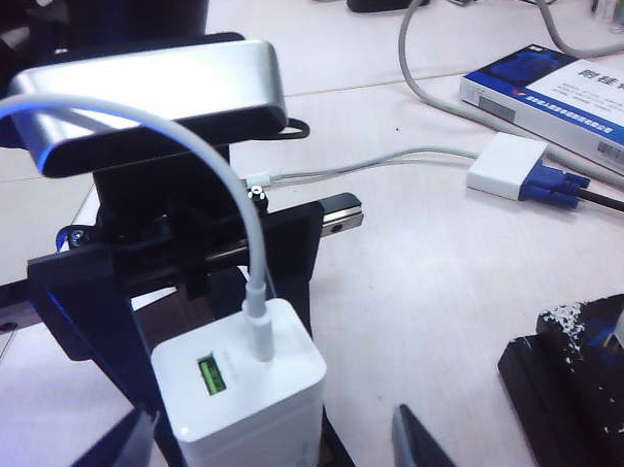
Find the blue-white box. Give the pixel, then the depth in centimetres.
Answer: column 558, row 89, 40 cm
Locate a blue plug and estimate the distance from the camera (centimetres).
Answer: column 546, row 184, 33 cm
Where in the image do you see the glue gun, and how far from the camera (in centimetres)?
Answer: I can't spot any glue gun.
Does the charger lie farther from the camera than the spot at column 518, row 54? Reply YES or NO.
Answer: NO
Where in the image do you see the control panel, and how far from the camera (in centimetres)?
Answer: There isn't a control panel in this view.
